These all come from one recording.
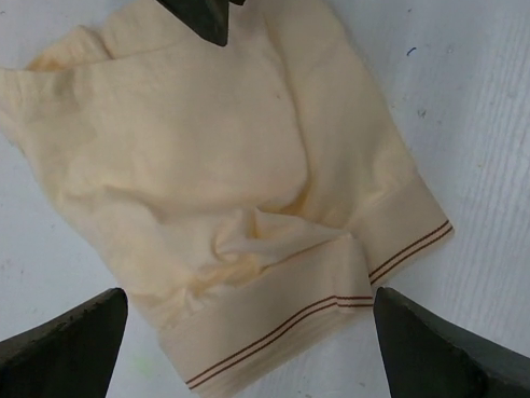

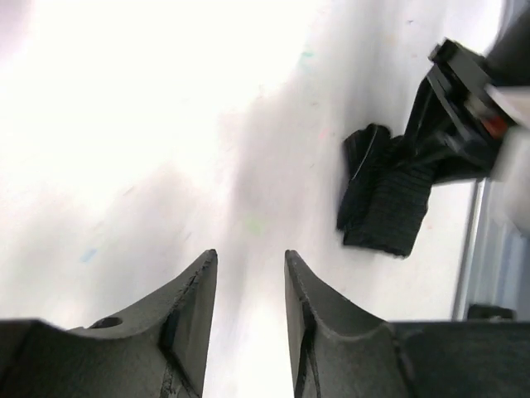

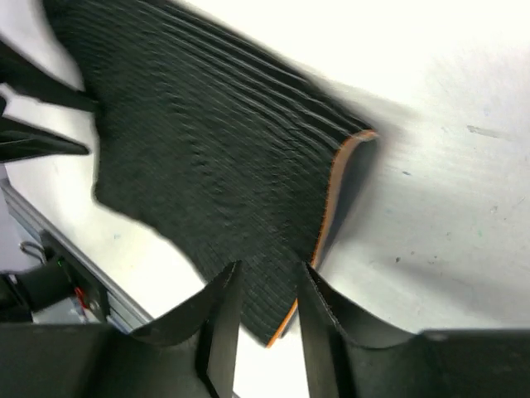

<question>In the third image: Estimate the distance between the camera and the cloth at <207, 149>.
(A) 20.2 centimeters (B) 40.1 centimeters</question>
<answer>A</answer>
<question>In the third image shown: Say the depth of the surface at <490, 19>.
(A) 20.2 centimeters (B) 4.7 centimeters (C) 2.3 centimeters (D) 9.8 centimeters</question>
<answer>D</answer>
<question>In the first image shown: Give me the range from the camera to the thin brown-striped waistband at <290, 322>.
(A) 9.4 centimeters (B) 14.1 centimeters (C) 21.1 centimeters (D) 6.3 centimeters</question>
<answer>C</answer>
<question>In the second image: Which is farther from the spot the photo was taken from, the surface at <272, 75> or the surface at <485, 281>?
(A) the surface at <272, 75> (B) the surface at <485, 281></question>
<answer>B</answer>
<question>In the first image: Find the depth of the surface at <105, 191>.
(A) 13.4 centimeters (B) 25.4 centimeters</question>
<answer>B</answer>
